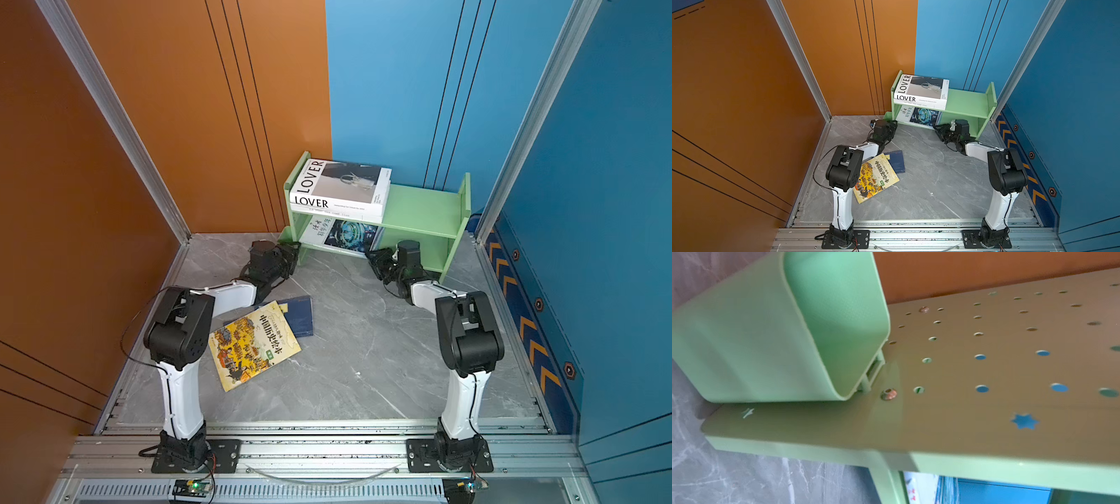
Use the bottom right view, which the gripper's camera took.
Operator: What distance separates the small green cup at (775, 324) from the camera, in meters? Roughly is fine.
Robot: 0.09 meters
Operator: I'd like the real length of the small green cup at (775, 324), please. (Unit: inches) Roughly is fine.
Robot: 5 inches
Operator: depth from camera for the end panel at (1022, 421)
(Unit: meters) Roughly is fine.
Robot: 0.09 meters
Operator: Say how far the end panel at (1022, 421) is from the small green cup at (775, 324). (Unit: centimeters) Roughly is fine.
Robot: 10 centimeters
